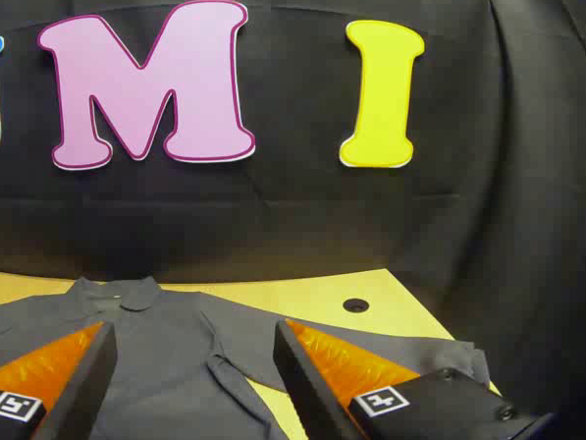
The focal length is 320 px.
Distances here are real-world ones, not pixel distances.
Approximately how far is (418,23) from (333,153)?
394 millimetres

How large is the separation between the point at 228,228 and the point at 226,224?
0.011m

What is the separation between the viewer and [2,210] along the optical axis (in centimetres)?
46.0

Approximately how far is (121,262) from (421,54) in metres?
0.829

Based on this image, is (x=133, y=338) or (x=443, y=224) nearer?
(x=133, y=338)

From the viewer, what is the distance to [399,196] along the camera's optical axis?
678 millimetres

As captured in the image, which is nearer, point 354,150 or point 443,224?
point 354,150

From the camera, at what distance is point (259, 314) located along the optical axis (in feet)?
1.968

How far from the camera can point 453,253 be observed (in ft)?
2.576

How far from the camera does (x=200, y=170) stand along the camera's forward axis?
532 mm

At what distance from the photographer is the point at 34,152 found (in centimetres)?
42.5

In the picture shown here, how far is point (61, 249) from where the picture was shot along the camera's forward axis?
0.549 meters

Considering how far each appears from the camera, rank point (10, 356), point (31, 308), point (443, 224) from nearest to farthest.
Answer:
1. point (10, 356)
2. point (31, 308)
3. point (443, 224)

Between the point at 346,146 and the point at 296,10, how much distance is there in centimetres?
30.2

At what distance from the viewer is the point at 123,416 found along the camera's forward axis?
300 millimetres

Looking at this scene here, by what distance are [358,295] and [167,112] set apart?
0.589 meters

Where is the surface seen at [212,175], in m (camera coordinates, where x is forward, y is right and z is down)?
(0.543, -0.142, -0.091)

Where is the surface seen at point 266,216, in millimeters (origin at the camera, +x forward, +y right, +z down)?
(623, -52, -8)

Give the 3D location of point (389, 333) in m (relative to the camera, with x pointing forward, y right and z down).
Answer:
(0.569, 0.205, 0.248)

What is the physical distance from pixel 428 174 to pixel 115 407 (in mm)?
757

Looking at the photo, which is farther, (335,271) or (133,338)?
(335,271)

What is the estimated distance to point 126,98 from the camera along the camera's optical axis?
436 mm

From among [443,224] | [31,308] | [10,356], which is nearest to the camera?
[10,356]
